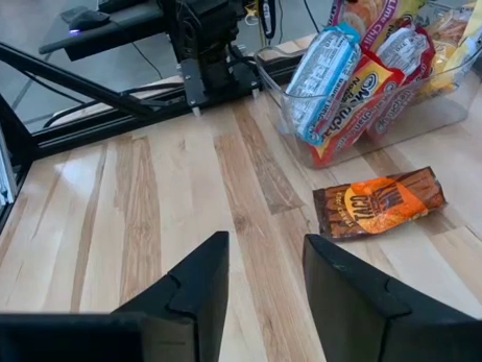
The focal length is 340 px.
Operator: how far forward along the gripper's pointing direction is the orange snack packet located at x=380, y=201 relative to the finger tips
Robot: The orange snack packet located at x=380, y=201: 22.8cm.
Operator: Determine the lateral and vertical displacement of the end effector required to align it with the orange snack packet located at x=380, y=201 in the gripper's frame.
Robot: Move 13.9cm to the right and 7.9cm down.
